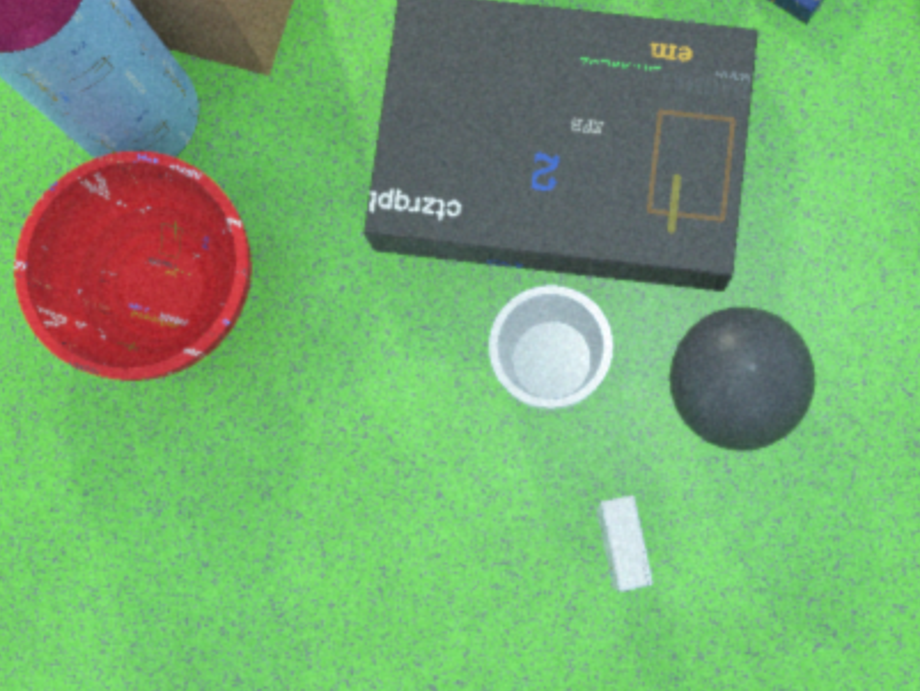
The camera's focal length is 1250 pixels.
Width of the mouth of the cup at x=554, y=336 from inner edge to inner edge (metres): 0.042
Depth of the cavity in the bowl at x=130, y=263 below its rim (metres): 0.040
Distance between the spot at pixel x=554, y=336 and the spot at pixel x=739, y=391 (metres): 0.092
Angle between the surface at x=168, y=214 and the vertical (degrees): 45
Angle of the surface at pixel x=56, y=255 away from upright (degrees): 24
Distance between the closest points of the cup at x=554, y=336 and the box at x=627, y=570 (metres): 0.041
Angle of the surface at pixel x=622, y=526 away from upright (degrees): 89
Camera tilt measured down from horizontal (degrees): 79
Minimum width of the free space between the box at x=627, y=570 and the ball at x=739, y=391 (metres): 0.037
